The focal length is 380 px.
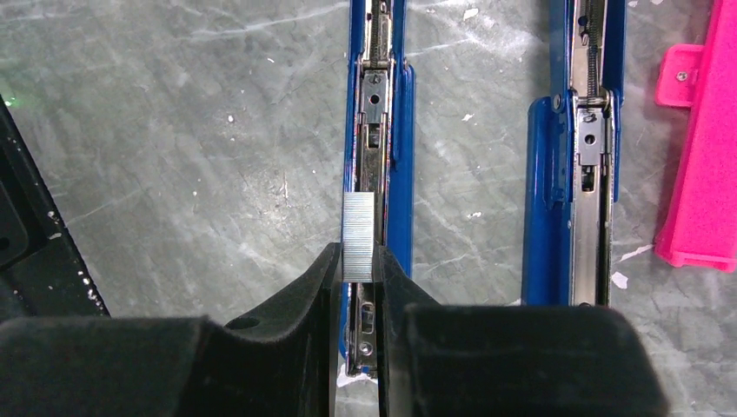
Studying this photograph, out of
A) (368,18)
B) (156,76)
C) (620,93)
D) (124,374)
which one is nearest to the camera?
(124,374)

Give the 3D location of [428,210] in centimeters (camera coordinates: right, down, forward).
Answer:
(2.6, 0.2, 18.6)

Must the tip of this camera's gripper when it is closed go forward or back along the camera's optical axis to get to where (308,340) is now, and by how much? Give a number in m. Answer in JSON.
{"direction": "back", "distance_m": 0.081}

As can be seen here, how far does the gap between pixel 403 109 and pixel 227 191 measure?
101 mm

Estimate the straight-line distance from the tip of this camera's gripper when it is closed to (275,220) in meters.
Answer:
0.068

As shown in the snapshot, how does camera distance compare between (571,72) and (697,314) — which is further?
(697,314)

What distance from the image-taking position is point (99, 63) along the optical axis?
0.204m

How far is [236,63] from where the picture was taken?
194mm

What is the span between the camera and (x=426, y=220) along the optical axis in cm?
18.7

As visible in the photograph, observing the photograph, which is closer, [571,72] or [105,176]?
[571,72]

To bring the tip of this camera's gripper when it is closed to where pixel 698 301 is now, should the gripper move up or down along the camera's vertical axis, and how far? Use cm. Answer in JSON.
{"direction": "down", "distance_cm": 2.5}

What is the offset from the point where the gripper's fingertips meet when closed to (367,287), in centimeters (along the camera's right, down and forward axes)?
(0.2, 1.5, 0.8)

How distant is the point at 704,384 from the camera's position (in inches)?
6.89

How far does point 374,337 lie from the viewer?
16.0 centimetres

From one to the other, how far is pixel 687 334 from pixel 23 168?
14.16 inches

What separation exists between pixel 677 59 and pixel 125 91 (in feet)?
0.882

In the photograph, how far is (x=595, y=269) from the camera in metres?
0.153

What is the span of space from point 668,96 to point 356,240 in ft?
0.487

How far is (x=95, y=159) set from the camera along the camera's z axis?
0.208 meters

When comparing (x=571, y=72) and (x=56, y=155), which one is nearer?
(x=571, y=72)

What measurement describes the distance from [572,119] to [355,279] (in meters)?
0.107

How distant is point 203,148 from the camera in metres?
0.199

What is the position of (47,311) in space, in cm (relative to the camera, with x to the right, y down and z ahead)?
(-19.1, 6.1, 21.7)

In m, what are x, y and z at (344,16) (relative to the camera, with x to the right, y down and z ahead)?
(-0.015, -0.094, 0.185)

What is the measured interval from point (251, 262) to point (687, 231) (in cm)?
20.4

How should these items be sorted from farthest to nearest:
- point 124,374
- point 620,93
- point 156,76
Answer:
point 156,76
point 620,93
point 124,374

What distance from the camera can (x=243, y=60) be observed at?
0.635 feet
